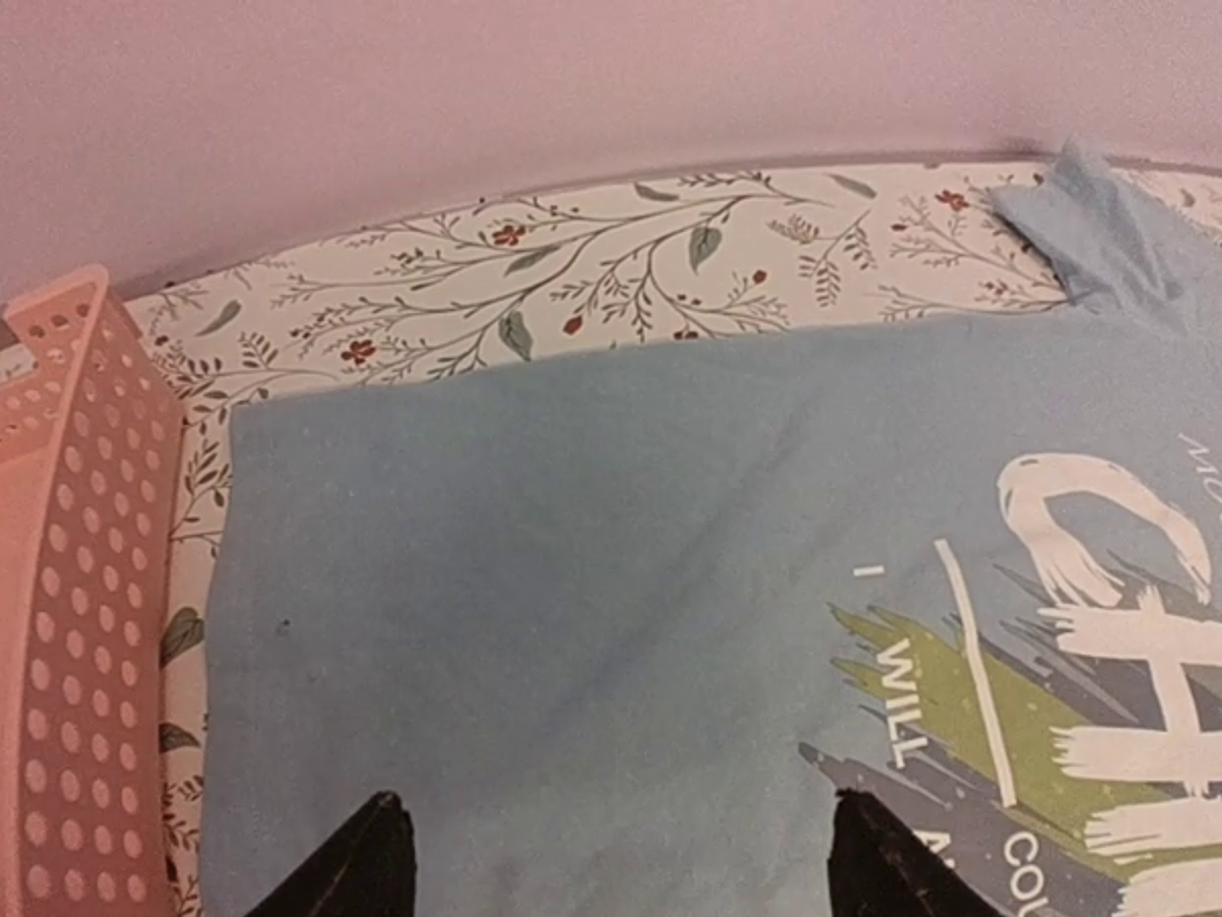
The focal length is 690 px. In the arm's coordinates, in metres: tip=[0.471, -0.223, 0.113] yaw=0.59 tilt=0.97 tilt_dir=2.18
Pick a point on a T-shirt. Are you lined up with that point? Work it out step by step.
T-shirt: at (615, 604)
Going straight down, the gripper lands at: (631, 837)
Gap right in the picture ≈ -0.005 m
Gap up in the picture ≈ 0.075 m
Picture right, in the arm's axes = (cos(yaw), sin(yaw)) = (cos(0.59), sin(0.59)) = (0.831, 0.556)
Picture up, in the arm's axes = (-sin(yaw), cos(yaw)) = (-0.556, 0.831)
Move = gap right * picture right + gap up * picture up = -0.005 * (0.831, 0.556) + 0.075 * (-0.556, 0.831) = (-0.046, 0.060) m
Goal = tip + move = (0.471, -0.223) + (-0.046, 0.060) = (0.425, -0.163) m
Length of the move = sqrt((-0.046)^2 + 0.060^2) = 0.076 m
Lined up (within 0.02 m)? 0.076 >= 0.02, so no
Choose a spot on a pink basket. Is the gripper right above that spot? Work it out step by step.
Pink basket: at (78, 438)
Going straight down, the gripper lands at: (631, 837)
Gap right in the picture ≈ -0.185 m
Gap up in the picture ≈ 0.102 m
Picture right, in the arm's axes = (cos(yaw), sin(yaw)) = (cos(0.59), sin(0.59)) = (0.831, 0.556)
Picture up, in the arm's axes = (-sin(yaw), cos(yaw)) = (-0.556, 0.831)
Move = gap right * picture right + gap up * picture up = -0.185 * (0.831, 0.556) + 0.102 * (-0.556, 0.831) = (-0.210, -0.018) m
Goal = tip + move = (0.471, -0.223) + (-0.210, -0.018) = (0.261, -0.241) m
Length of the move = sqrt((-0.210)^2 + (-0.018)^2) = 0.211 m
Lined up (within 0.02 m)? 0.211 >= 0.02, so no
